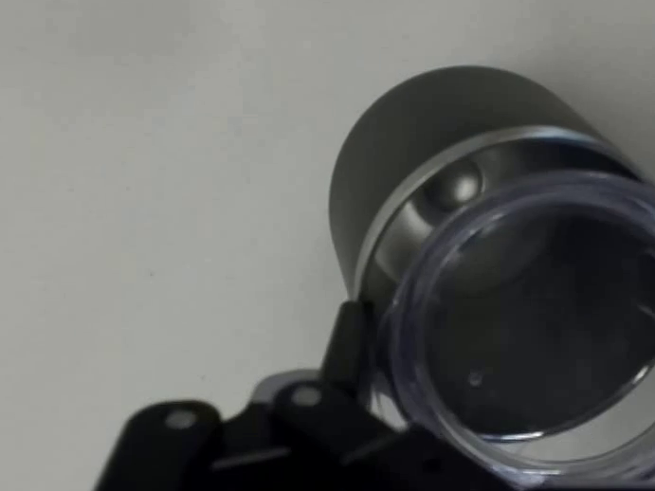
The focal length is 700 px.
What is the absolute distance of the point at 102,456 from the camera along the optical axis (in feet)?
1.005

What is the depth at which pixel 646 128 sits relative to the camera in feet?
0.831

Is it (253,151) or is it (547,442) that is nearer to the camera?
(547,442)

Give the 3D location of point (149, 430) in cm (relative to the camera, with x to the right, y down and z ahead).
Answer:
(-2.6, 2.8, 10.9)

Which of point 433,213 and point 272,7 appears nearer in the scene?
point 433,213

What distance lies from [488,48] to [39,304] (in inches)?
7.56

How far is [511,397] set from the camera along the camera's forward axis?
6.61 inches

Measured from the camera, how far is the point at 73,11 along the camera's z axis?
24.1 centimetres

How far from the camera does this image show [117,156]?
25.9 cm

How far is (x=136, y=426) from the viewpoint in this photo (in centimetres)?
11.1

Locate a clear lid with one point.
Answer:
(556, 321)

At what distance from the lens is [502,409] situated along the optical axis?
0.168m

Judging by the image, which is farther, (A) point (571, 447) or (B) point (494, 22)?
(B) point (494, 22)

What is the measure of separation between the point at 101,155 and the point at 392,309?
0.150 m

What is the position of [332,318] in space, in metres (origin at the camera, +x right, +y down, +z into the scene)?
(0.002, 0.029, 0.284)

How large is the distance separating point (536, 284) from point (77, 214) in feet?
0.577

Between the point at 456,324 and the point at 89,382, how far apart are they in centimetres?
18.4

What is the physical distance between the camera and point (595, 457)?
0.541ft
